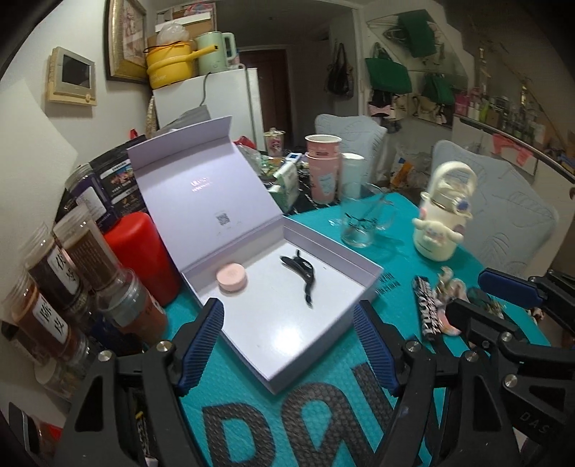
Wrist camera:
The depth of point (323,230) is 47 centimeters.
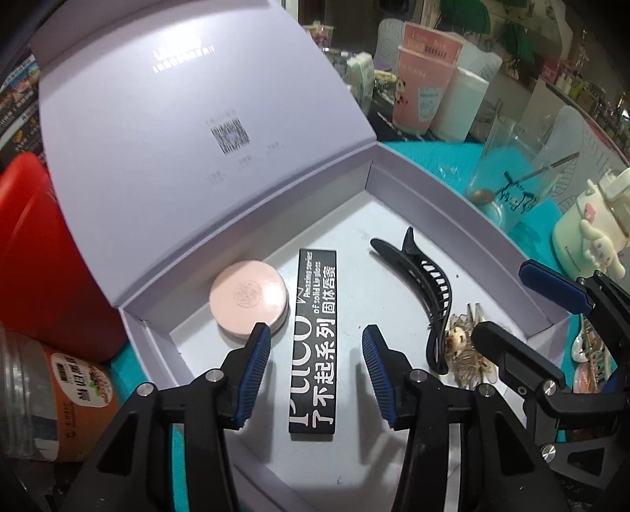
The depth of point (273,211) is 15 centimeters.
